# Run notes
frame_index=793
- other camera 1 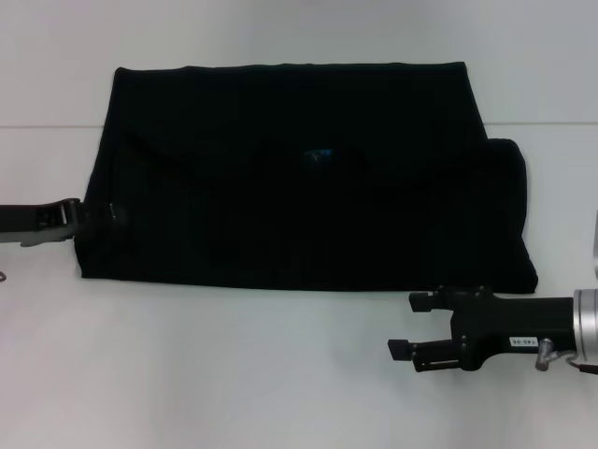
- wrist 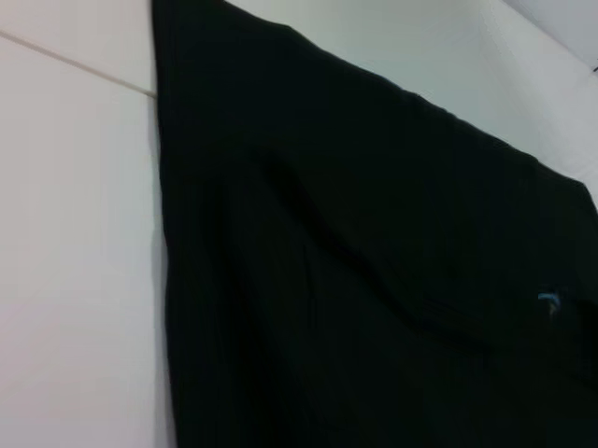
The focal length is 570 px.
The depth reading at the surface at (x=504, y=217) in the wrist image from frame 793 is 48.7 centimetres.
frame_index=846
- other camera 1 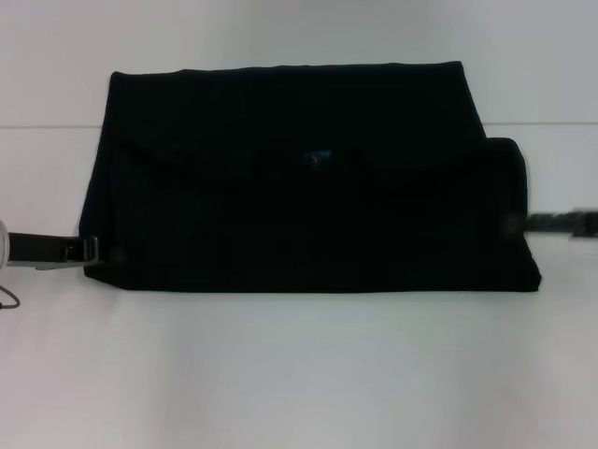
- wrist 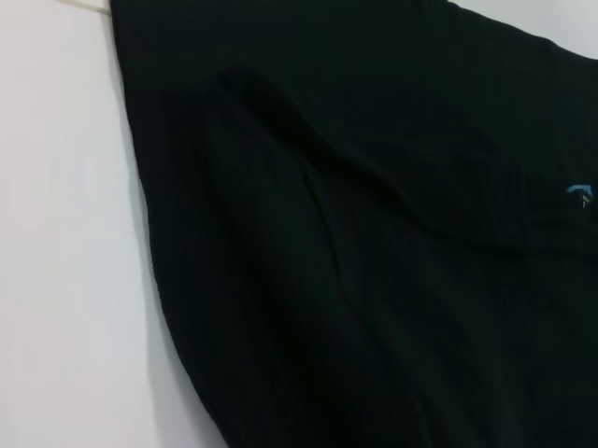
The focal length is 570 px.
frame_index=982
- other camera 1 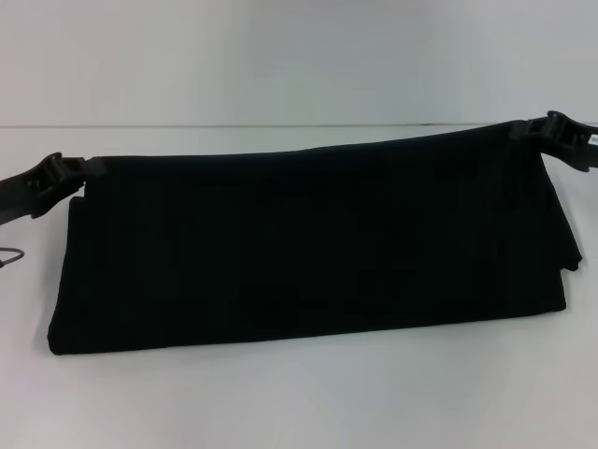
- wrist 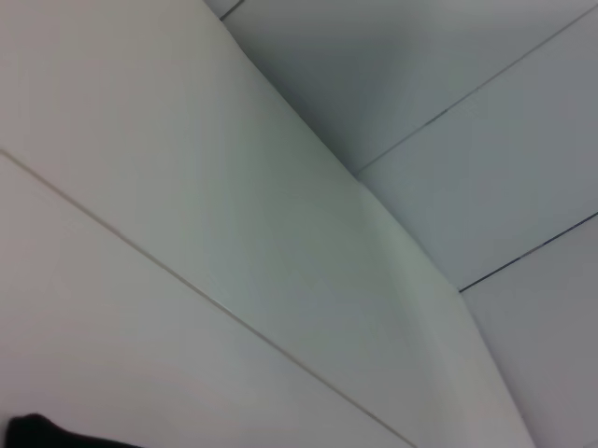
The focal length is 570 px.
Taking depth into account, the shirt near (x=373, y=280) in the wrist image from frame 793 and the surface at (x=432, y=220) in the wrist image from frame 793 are 10.5 centimetres apart.
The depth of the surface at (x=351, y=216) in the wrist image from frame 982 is 82.8 centimetres.
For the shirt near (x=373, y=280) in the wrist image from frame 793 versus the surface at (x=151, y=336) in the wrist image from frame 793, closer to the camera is the surface at (x=151, y=336) in the wrist image from frame 793.
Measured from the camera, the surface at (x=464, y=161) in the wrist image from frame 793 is 49.5 centimetres away.
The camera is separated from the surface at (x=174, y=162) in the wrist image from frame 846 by 24.3 centimetres.
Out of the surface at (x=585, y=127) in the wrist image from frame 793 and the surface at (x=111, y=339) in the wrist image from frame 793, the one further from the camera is the surface at (x=585, y=127) in the wrist image from frame 793.
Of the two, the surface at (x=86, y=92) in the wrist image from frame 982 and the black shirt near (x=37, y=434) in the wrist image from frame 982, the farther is the surface at (x=86, y=92) in the wrist image from frame 982.
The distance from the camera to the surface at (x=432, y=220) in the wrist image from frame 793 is 40.9 centimetres.
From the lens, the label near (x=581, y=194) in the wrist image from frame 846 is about 40.3 centimetres away.
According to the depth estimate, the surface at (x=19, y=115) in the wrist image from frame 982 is 32.3 centimetres from the camera.
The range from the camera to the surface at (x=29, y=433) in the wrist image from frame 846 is 16.3 centimetres.
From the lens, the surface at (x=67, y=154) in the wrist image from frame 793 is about 25.3 centimetres away.
